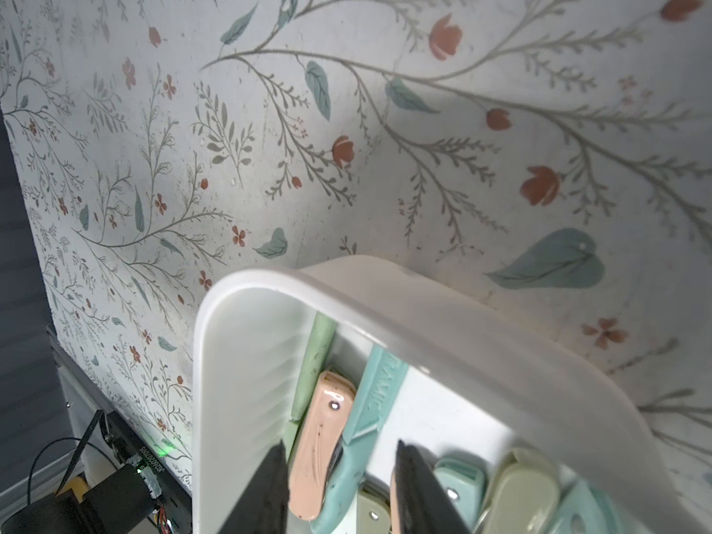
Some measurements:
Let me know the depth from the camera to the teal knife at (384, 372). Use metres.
0.15 m
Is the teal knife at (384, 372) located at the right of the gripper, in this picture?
Yes
